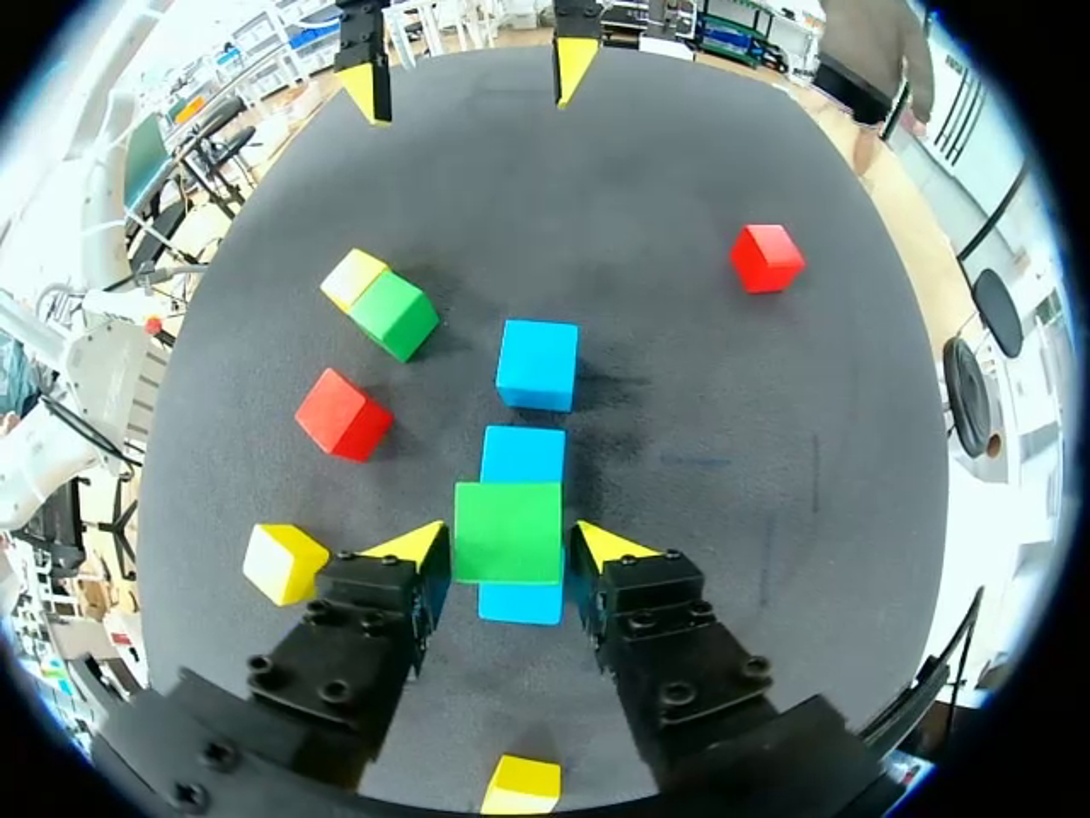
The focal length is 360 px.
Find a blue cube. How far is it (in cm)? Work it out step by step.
Position in the image: (535, 375)
Edges: (499, 361), (574, 368)
Size in pixels = sqrt((574 - 499)^2 + (368 - 361)^2) = 75 px
Actual size ≈ 3.0 cm
Depth = focal length * actual size / size in pixels = 360 * 3.0 / 75 = 14.4 cm
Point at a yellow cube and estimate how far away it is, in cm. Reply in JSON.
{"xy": [281, 563], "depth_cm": 12.3}
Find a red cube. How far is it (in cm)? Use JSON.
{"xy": [338, 416], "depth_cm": 14.2}
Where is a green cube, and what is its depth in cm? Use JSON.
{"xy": [504, 520], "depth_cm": 9.3}
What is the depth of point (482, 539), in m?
0.091
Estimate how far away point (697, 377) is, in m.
0.163
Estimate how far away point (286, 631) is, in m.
0.139
